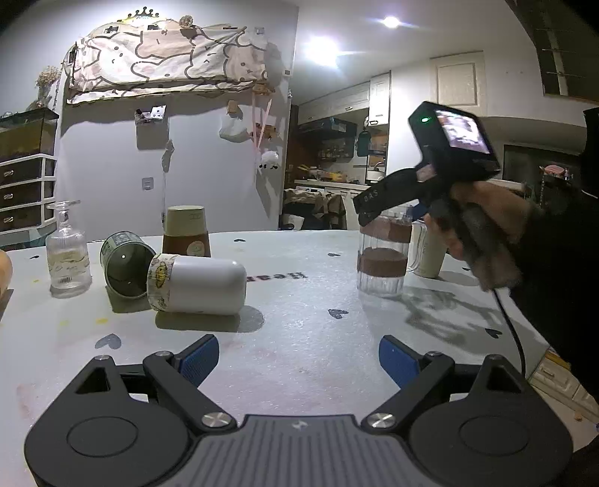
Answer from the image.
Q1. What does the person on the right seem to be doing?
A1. They seem to be using a hand-held gripper device to pick up or place a clear cup with a brown band on the table.

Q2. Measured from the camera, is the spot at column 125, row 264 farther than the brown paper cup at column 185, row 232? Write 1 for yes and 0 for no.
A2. 0

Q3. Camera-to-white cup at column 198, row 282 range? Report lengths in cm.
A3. 26.4 centimeters.

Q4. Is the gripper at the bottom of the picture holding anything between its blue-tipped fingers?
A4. No, the blue-tipped fingers are open with nothing between them.

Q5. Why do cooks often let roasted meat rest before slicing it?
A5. Resting helps the meat hold on to more of its juices when it is cut.

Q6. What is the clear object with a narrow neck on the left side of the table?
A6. It is a clear glass bottle.

